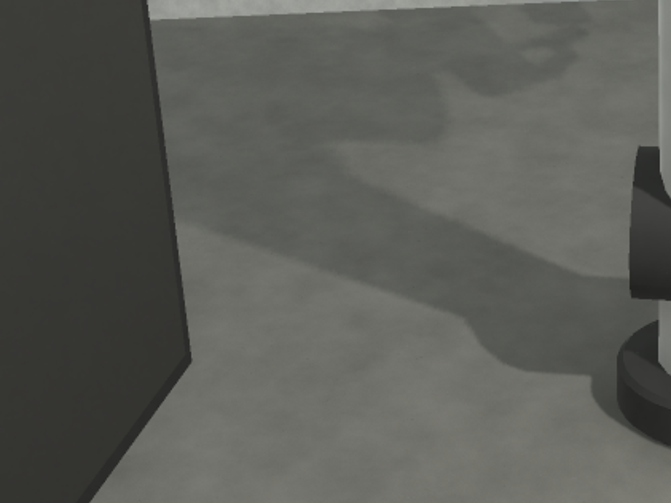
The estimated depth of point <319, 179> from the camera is 1.48 meters.
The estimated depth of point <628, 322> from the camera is 1.23 meters.
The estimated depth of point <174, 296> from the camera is 1.04 meters.
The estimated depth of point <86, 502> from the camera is 0.94 meters.
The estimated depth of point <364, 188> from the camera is 1.46 meters.
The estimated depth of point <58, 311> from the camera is 0.89 meters.
